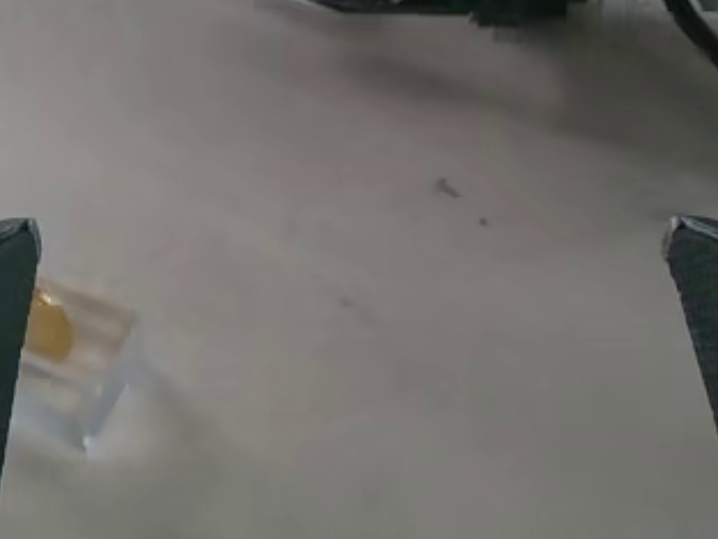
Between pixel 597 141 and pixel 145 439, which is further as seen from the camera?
pixel 597 141

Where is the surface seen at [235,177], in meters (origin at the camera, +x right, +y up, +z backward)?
(-0.034, 0.025, -0.244)

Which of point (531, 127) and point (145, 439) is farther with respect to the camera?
point (531, 127)

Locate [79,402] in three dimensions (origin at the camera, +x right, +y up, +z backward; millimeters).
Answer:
(-60, -29, -194)

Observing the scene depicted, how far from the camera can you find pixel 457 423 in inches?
8.11

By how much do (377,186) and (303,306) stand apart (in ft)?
0.151

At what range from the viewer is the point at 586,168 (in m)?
0.263

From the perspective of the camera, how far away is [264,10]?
0.291m

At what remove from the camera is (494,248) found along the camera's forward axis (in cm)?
24.1

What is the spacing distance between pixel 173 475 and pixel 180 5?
163 millimetres

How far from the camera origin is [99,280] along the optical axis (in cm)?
21.5

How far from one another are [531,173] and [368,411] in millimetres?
93

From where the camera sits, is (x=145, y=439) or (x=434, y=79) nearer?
(x=145, y=439)

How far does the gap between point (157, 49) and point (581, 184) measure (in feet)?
0.433

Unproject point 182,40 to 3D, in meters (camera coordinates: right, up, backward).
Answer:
(-0.055, 0.072, -0.276)

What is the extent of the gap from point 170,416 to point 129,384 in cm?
1.2

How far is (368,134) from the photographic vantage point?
26.1cm

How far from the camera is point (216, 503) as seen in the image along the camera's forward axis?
186 mm

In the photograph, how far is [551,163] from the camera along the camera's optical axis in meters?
0.263

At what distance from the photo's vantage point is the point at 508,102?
27.7 cm

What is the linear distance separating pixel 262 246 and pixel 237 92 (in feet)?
0.195
